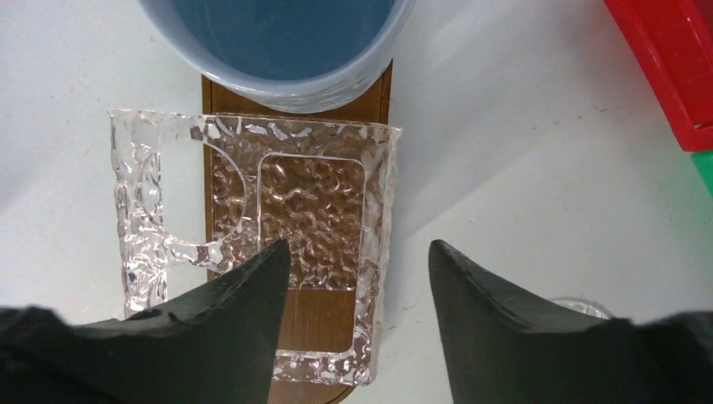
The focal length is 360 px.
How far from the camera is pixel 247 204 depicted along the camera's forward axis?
0.200m

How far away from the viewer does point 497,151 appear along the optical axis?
23.3cm

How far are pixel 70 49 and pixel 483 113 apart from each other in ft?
0.810

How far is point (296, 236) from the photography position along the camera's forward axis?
20.5 centimetres

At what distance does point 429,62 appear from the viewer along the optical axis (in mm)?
218

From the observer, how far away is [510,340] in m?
0.064

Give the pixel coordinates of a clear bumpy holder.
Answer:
(311, 210)

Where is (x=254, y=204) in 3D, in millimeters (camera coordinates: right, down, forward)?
(-58, 1, 200)

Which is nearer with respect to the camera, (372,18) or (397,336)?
(372,18)

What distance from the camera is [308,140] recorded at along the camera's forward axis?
187 mm

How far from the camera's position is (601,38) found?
0.721 feet

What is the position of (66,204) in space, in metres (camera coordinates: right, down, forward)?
(-0.185, 0.000, 0.226)

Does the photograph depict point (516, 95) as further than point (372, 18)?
Yes

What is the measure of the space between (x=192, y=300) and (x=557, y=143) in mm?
233

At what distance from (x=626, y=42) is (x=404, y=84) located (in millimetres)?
141

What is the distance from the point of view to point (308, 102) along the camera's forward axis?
13.6 centimetres

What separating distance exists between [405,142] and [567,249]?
0.455 feet
